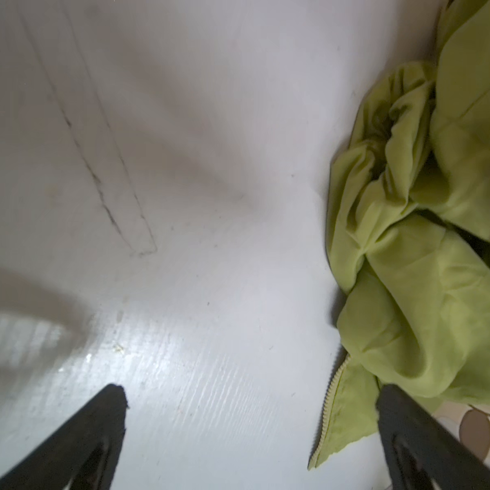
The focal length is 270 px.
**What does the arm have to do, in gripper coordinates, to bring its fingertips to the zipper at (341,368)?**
right 83mm, down 116mm and forward 111mm

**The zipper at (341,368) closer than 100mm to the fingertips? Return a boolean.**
false

